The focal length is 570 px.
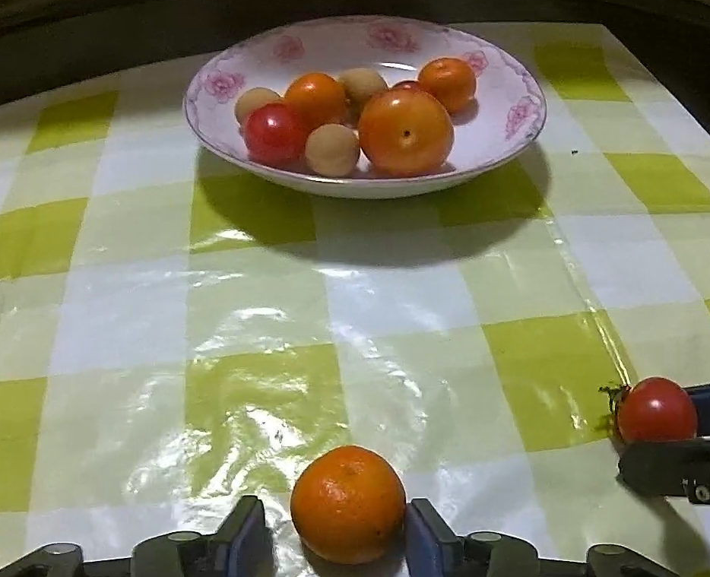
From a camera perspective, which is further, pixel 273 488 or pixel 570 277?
pixel 570 277

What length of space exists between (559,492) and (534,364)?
0.052 metres

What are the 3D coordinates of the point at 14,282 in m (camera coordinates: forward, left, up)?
(0.231, 0.158, 0.008)

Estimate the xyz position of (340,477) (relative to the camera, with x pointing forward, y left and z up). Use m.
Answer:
(0.141, 0.004, -0.048)

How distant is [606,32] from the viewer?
365 millimetres

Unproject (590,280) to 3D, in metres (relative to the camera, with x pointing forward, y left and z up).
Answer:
(0.235, -0.103, 0.006)

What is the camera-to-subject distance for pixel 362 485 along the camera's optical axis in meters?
0.140

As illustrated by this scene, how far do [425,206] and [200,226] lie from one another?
104 mm

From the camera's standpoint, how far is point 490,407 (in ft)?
0.631

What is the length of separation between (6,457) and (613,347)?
236 mm

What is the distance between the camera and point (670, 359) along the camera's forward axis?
0.676 feet

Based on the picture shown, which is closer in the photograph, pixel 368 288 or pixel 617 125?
pixel 368 288

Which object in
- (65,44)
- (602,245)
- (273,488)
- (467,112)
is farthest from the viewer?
(65,44)

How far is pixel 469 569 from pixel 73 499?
0.134 metres

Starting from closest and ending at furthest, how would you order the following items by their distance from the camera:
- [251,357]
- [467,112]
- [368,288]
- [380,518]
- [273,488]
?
[380,518] → [273,488] → [251,357] → [368,288] → [467,112]

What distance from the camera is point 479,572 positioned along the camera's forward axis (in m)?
0.098

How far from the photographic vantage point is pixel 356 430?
186mm

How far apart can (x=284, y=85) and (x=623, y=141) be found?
0.206m

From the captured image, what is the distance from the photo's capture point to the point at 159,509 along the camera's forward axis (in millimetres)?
163

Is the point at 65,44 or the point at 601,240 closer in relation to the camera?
the point at 601,240

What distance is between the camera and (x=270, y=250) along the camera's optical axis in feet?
0.801

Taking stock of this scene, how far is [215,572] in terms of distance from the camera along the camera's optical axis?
0.098 metres

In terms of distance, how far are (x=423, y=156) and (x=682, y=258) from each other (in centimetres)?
13.6
